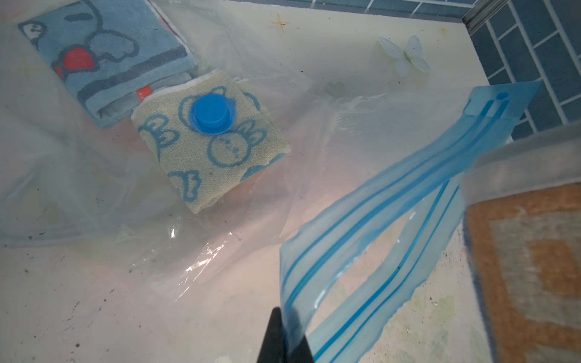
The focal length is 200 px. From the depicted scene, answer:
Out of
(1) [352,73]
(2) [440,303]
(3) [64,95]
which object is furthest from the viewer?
(1) [352,73]

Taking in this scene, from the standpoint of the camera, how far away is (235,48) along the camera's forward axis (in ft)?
0.961

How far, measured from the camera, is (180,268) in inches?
8.71

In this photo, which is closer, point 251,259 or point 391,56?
point 251,259

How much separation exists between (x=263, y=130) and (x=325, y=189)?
11.2 centimetres

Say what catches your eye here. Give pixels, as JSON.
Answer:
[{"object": "vacuum bag", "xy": [376, 220]}]

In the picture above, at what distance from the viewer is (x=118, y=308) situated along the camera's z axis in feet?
0.660

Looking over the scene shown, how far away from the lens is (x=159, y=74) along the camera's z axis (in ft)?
0.791

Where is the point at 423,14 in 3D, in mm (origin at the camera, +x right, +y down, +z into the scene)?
(309, -371, 449)

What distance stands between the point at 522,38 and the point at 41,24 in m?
0.803

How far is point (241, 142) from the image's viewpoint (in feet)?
0.766

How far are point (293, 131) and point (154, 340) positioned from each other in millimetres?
276

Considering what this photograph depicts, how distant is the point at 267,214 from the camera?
0.255 m

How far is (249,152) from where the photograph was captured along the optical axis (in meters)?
0.234

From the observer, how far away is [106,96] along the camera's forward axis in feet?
0.724

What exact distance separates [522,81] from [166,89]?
69.2 cm

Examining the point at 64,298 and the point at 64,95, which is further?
the point at 64,95

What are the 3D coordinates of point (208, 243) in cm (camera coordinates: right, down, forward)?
(-8.6, 5.3, 23.2)
